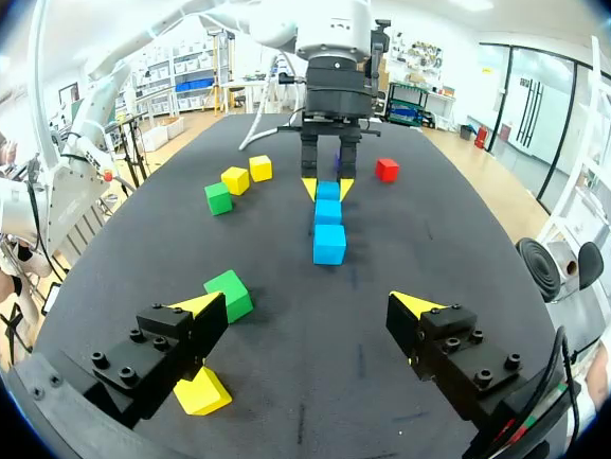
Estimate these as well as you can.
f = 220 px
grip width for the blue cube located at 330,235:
31mm
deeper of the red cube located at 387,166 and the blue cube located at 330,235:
the red cube
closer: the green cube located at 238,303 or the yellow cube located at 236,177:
the green cube
